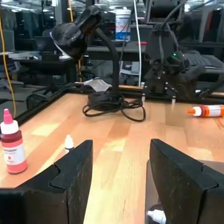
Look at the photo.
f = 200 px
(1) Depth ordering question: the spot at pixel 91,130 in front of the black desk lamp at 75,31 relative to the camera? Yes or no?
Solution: yes
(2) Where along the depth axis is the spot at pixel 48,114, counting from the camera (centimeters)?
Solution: 61.4 cm
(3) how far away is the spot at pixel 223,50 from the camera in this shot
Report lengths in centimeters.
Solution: 355.3 cm
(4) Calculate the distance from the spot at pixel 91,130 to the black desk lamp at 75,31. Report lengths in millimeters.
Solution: 309 mm
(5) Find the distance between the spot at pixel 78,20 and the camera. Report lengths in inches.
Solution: 23.7 in
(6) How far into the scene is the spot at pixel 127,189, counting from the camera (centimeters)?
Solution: 33.5 cm
